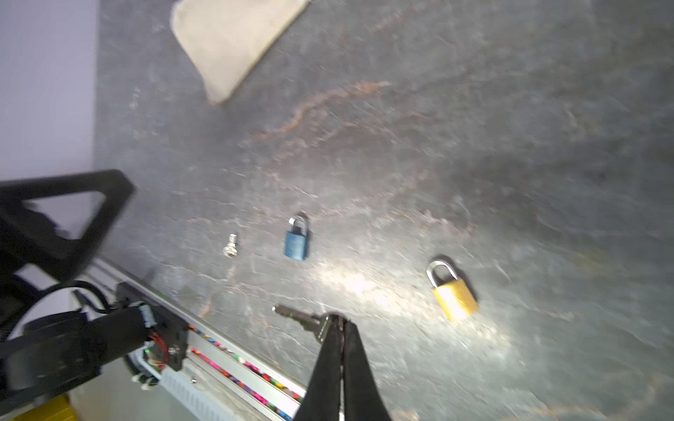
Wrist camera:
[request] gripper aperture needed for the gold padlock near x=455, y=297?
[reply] The gold padlock near x=455, y=297: about 1.0 inches.
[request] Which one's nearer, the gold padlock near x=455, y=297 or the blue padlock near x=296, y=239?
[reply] The gold padlock is closest.
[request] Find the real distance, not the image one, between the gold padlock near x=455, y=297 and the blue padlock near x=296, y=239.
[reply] It's about 6.0 inches.
